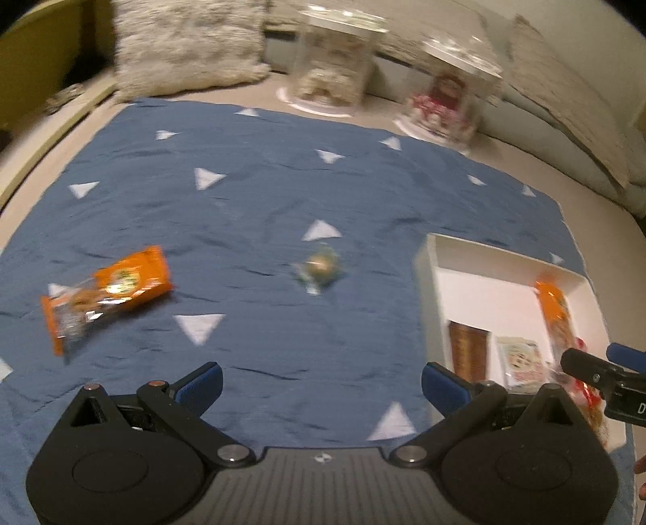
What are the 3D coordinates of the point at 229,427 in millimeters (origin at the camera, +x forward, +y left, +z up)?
(215, 73, -104)

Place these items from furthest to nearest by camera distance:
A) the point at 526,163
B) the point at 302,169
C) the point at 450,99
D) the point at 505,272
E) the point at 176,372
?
the point at 526,163 → the point at 450,99 → the point at 302,169 → the point at 505,272 → the point at 176,372

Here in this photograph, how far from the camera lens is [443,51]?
0.405 meters

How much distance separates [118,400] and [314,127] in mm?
509

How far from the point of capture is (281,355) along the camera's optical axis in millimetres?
261

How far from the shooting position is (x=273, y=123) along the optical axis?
44.8cm

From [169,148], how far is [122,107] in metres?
0.239

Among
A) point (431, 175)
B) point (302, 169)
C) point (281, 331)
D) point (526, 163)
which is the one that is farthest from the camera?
point (526, 163)

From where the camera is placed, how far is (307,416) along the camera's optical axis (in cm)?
23.6

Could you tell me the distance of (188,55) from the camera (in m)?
0.406

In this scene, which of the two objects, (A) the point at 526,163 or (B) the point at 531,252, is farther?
(A) the point at 526,163

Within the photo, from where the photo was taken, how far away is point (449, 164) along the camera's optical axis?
0.479 m

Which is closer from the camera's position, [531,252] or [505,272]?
[505,272]

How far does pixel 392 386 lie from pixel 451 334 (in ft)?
0.282

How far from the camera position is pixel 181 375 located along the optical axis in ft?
0.737

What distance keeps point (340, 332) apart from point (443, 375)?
0.567 ft

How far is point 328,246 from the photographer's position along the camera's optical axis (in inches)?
13.35

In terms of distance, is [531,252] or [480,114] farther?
[480,114]

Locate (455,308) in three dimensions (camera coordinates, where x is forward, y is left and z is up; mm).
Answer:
(324, -153, -15)

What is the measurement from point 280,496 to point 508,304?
0.392m

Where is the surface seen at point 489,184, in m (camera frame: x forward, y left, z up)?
(0.485, -0.320, 0.211)

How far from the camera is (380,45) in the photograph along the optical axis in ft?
1.839

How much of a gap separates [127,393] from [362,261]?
0.273 m
